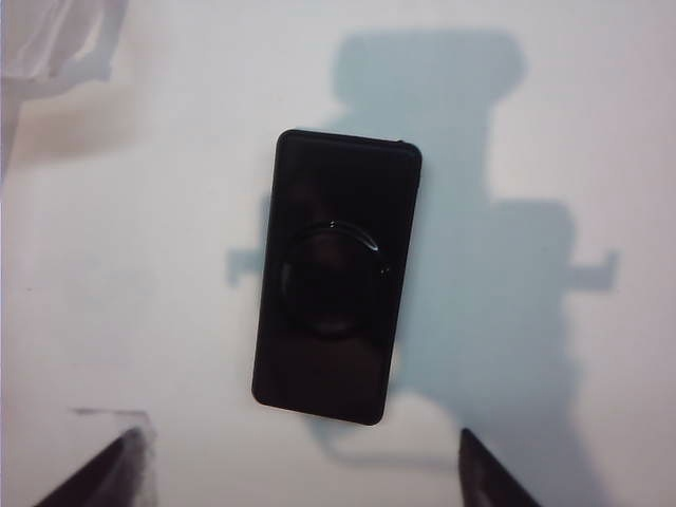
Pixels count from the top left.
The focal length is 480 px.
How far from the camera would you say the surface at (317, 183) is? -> 227 mm
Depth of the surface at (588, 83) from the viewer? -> 219 mm
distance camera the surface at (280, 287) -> 236 mm
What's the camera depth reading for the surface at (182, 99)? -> 248 mm
